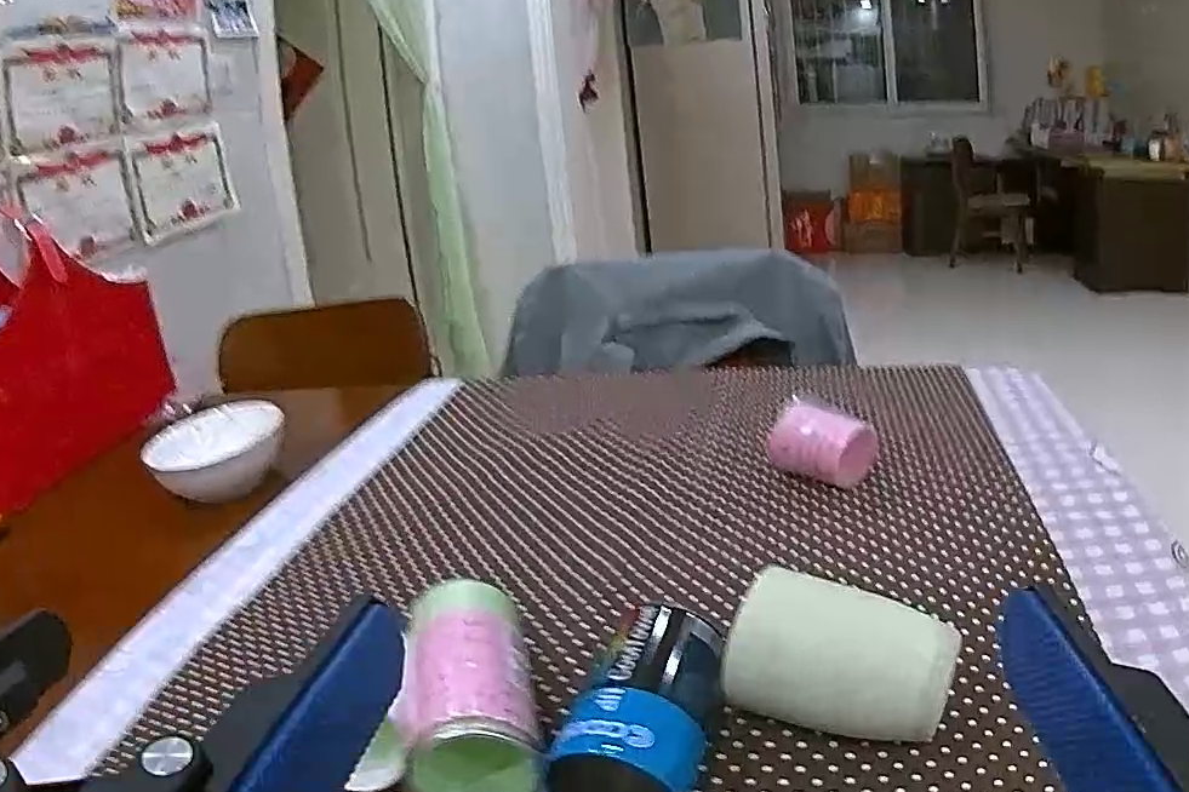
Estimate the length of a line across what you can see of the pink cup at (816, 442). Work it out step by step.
Physical size ~ 8.5 cm
Edge pixels: (775, 425), (872, 466)
Apparent size = sqrt((872 - 775)**2 + (466 - 425)**2) = 105 px
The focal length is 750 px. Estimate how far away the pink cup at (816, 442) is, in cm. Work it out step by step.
Distance = focal length * physical size / apparent size = 750 * 8.5 / 105 = 60.7 cm
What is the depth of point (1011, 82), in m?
4.530
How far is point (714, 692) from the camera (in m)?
0.341
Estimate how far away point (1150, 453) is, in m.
1.975
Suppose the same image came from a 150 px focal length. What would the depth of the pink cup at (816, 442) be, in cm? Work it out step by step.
Distance = focal length * physical size / apparent size = 150 * 8.5 / 105 = 12.1 cm
